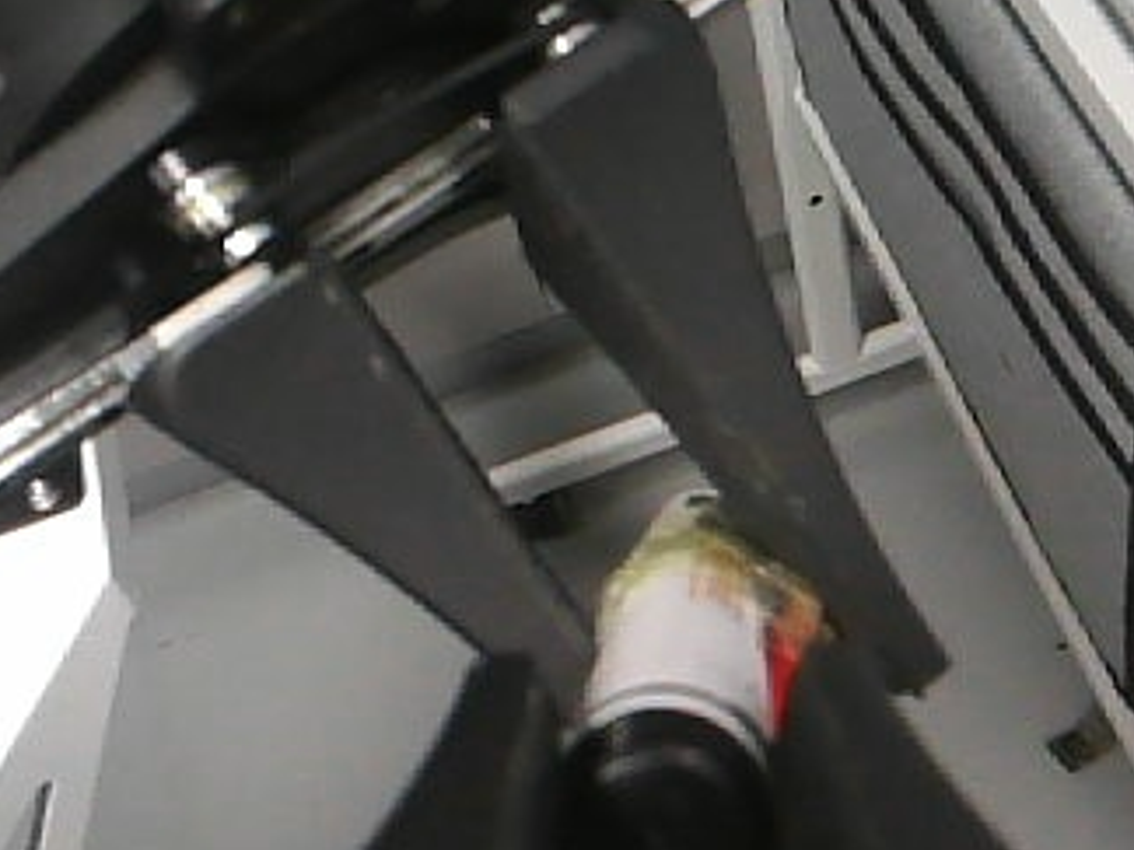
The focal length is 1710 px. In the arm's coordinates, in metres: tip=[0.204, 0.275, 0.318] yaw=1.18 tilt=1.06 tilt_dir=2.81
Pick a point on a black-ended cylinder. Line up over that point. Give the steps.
Black-ended cylinder: pixel (670, 736)
Going straight down, the gripper lands at: (685, 782)
Error right in the image ≈ 0.001 m
Error up in the image ≈ -0.006 m, after correcting for the viewing angle (in raw pixels, the point is above the landing spot)
Image right, in the arm's axes = (cos(yaw), sin(yaw)) = (cos(1.18), sin(1.18)) = (0.381, 0.925)
Image up, in the arm's axes = (-sin(yaw), cos(yaw)) = (-0.925, 0.381)
Move = error right * image right + error up * image up = 0.001 * (0.381, 0.925) + (-0.006) * (-0.925, 0.381) = (0.006, -0.001) m
Target = tip + move = (0.204, 0.275) + (0.006, -0.001) = (0.210, 0.274) m
Distance to move = sqrt(0.006^2 + (-0.001)^2) = 0.006 m
Lined up to begin with (within 0.02 m)? 0.006 < 0.02, so yes
